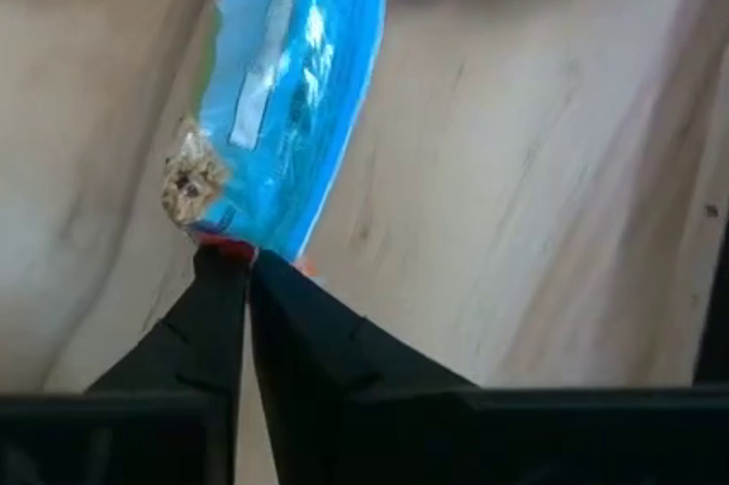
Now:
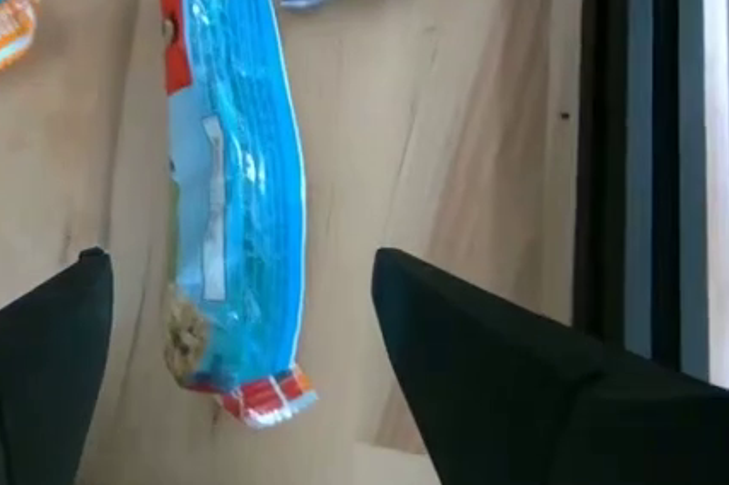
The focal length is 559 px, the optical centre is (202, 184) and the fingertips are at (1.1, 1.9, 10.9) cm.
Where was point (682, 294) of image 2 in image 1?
out of view
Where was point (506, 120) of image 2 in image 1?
[640, 198]
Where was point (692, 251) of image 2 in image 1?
out of view
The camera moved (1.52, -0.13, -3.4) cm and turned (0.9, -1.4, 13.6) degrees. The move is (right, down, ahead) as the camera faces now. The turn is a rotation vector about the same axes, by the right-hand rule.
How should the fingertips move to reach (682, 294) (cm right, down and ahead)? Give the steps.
In image 1: out of view, so can't triangulate
Depth by eye ≈ 13.6 cm
Right of the camera ≈ 11.9 cm
Down from the camera ≈ 2.7 cm
Offset = (right, down, depth) - fingertips = (11.9, 2.7, 13.6) - (1.1, 1.9, 10.9) = (10.8, 0.8, 2.7) cm
Would the fingertips close on that exact spot? no
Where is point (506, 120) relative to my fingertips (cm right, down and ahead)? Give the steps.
In image 1: (640, 198)
Lens distortion: small
Without the rotation = (640, 198) rotated by (-0.9, 1.4, -13.6) degrees = (654, 100)
Disparity in x = 654 - 506 = 148 px
Pixels from centre = 654 - 202 = 452 px
Depth = (focal length * move right - pixels from centre * move ahead) / disparity = (559 * 1.52 - 452 * (-3.4)) / 148 = (849.68 - (-1536.8)) / 148 = 2386.48 / 148 = 16.1 cm
Right of the camera = (x - centre x) * depth / focal length = (506 - 202) * 16.1 / 559 = 8.8 cm
Down from the camera = (y - centre y) * depth / focal length = (120 - 184) * 16.1 / 559 = -1.8 cm
Offset = (right, down, depth) - fingertips = (8.8, -1.8, 16.1) - (1.1, 1.9, 10.9) = (7.7, -3.7, 5.2) cm
Would the fingertips close on that exact spot? no
